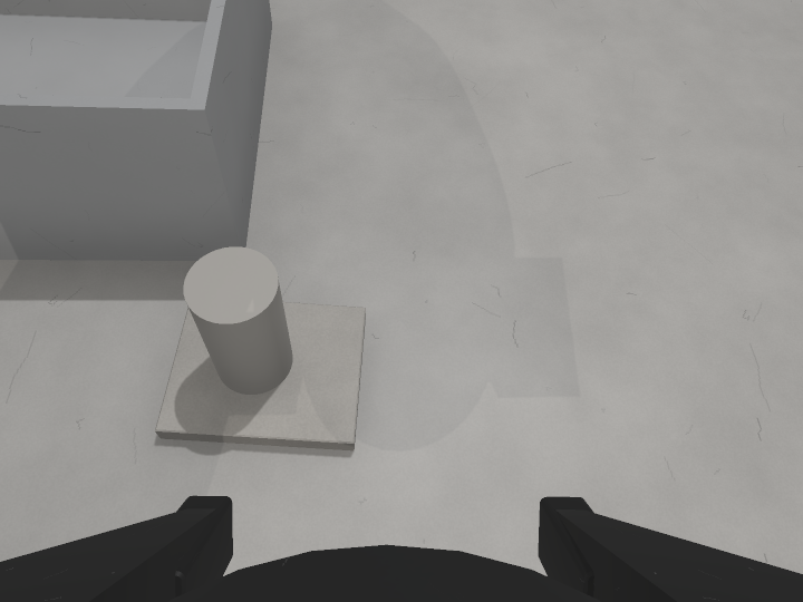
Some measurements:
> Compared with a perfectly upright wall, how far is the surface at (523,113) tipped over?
90°.
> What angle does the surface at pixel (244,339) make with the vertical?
0°.
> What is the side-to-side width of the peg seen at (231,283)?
2.7 centimeters.
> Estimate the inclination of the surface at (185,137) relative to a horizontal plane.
90°.
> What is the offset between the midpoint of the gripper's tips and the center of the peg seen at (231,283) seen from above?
8.5 centimeters.
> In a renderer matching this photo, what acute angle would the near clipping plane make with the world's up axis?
58°.
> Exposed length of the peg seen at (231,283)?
5.0 centimeters.
